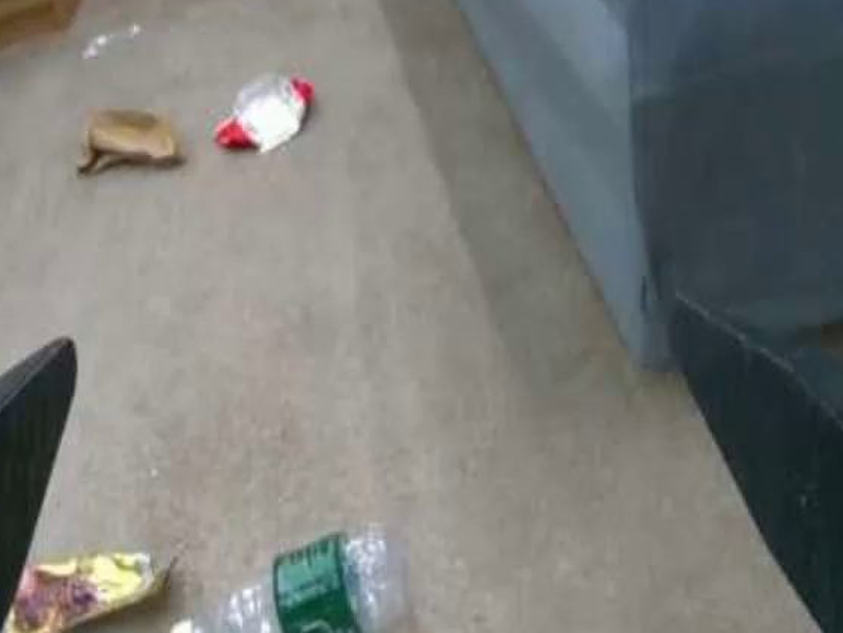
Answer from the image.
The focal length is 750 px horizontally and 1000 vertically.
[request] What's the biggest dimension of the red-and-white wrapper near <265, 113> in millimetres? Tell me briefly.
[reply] Estimated 116 mm.
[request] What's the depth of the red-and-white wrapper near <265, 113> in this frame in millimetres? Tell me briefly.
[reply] Close to 1112 mm.
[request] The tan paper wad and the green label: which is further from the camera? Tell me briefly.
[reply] I think the tan paper wad.
